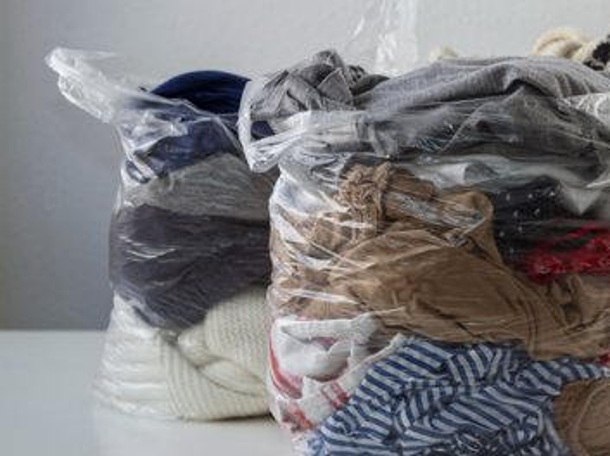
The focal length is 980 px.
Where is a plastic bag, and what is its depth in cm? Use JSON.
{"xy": [182, 246], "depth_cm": 98.3}
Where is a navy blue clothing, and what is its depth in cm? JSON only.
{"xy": [197, 123], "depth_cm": 98.9}
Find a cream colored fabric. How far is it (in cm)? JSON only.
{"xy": [189, 363], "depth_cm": 99.2}
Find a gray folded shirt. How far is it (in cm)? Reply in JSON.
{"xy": [208, 189], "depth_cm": 98.3}
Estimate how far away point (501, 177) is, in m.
0.82
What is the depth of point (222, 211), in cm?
98.7
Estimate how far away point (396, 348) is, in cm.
81.7
